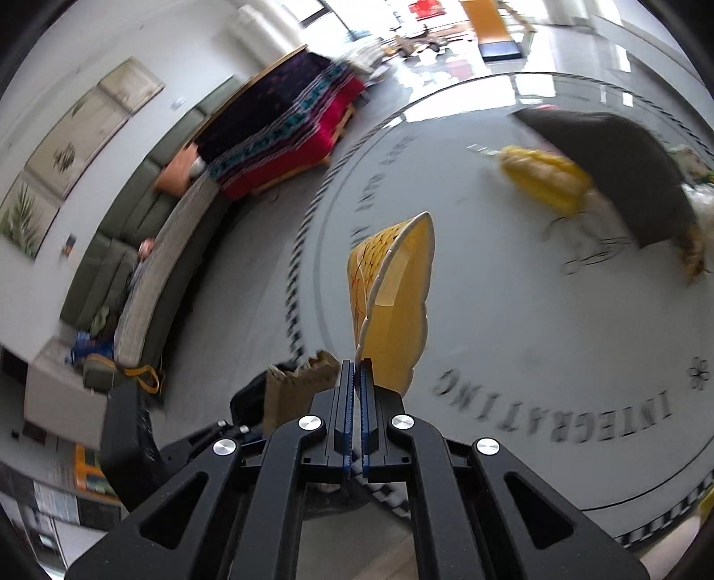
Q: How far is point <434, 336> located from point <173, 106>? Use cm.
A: 319.4 cm
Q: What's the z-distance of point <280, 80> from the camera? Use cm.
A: 102.2 cm
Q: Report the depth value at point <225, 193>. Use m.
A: 1.634 m
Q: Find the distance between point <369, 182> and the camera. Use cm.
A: 40.2 cm
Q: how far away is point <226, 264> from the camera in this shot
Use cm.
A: 157.7 cm
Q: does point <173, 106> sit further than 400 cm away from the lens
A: no
